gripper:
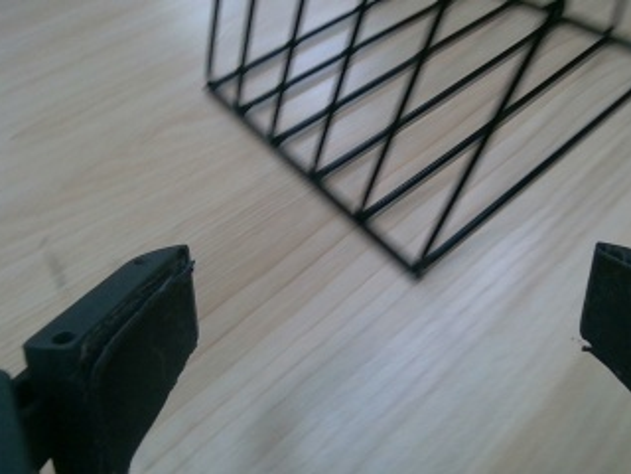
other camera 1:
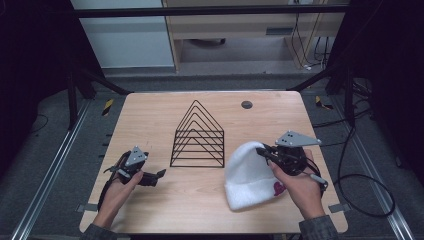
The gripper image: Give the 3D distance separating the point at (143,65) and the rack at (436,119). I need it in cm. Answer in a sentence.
From the point at (143,65) to the rack at (436,119) it is 17.7 cm.
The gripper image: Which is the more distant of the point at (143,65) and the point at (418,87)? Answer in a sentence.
Of the two, the point at (143,65) and the point at (418,87), the farther is the point at (143,65).
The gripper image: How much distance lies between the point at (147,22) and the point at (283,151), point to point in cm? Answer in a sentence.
The point at (147,22) and the point at (283,151) sit about 16.6 cm from each other.
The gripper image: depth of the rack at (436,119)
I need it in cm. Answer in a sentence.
From where the picture was taken, the rack at (436,119) is about 21.0 cm away.
